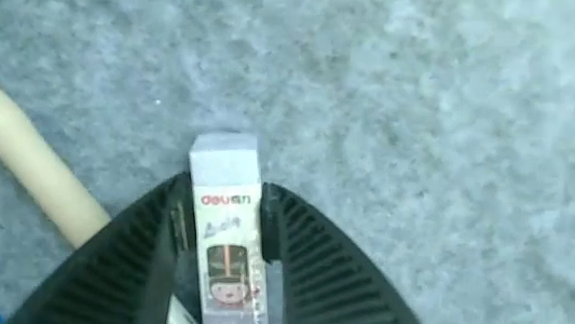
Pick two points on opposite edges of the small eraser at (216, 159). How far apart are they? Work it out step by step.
True size ≈ 1.5 cm
Edge pixels: (190, 159), (258, 159)
Size in the image = 258 - 190 = 68 px
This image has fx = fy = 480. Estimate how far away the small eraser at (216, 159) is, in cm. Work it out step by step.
Distance = focal length · true size / size in the image = 480 · 1.5 / 68 = 10.6 cm
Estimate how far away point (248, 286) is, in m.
0.116
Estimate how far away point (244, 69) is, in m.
0.120
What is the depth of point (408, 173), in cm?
13.0
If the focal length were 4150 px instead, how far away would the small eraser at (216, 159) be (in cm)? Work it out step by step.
Distance = focal length · true size / size in the image = 4150 · 1.5 / 68 = 91.5 cm
